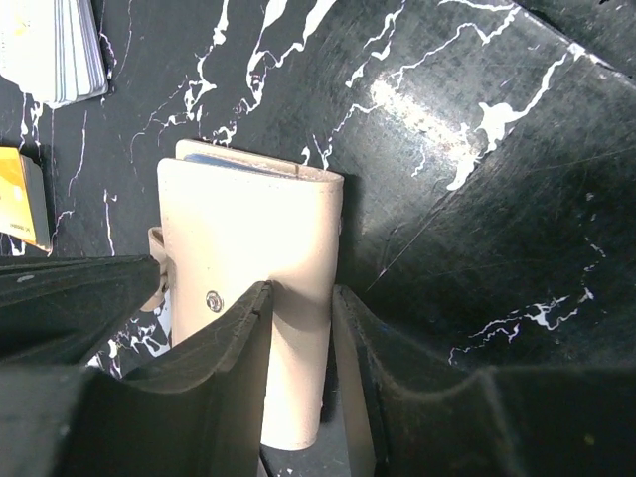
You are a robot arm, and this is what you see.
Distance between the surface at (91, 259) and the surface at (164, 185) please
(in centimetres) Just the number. 4.0
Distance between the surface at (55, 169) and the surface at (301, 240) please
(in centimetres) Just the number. 17.7
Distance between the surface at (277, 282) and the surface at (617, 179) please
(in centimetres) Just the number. 10.1
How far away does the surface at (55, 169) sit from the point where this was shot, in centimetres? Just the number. 23.6
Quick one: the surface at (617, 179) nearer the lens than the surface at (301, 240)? Yes
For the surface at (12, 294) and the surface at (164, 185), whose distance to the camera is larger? surface at (164, 185)
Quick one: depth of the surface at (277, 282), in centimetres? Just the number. 14.8
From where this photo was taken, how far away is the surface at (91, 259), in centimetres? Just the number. 16.1
